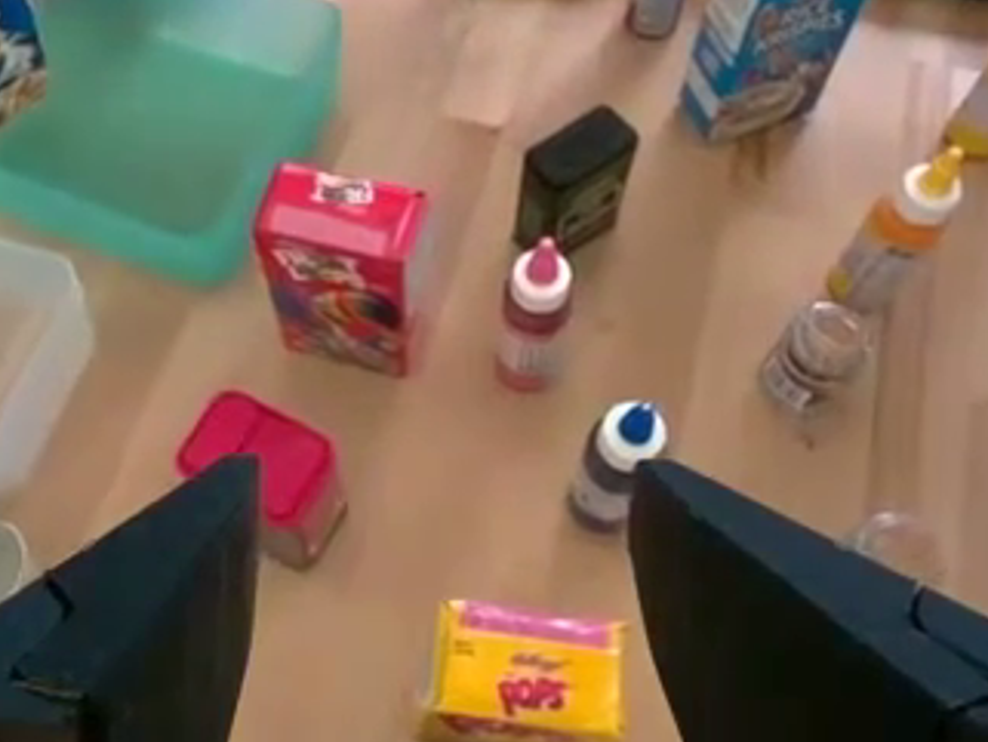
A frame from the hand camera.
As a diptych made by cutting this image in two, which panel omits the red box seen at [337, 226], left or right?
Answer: right
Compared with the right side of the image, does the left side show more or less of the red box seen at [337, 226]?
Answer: more
